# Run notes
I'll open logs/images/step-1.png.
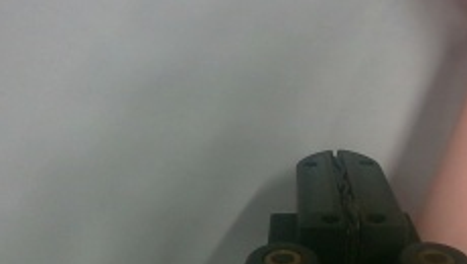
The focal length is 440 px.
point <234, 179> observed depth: 11.6 centimetres
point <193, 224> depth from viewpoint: 11.5 centimetres
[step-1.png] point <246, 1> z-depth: 12.9 centimetres
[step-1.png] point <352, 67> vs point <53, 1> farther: Point <53, 1>
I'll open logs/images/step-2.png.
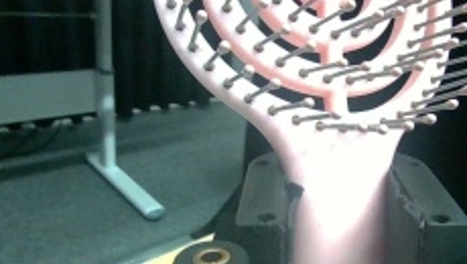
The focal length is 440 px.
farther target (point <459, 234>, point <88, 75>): Point <88, 75>
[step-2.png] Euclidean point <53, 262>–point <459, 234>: 135.5 centimetres
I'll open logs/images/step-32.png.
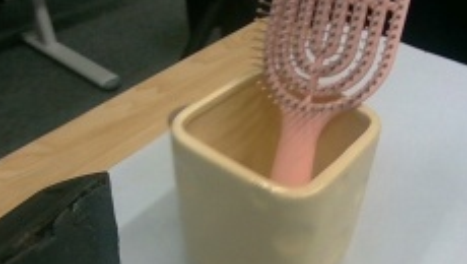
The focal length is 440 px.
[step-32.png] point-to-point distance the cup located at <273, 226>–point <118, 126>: 26.7 centimetres
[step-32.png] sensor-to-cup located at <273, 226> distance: 18.6 centimetres
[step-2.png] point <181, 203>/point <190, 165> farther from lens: Point <190, 165>
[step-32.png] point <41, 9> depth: 165.2 centimetres
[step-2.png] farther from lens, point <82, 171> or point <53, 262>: Point <82, 171>
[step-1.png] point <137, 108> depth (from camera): 12.6 centimetres
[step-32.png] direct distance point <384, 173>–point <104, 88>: 132.2 centimetres
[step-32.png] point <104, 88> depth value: 153.8 centimetres
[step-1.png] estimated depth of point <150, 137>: 12.3 centimetres
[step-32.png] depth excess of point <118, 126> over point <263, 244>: 22.5 centimetres
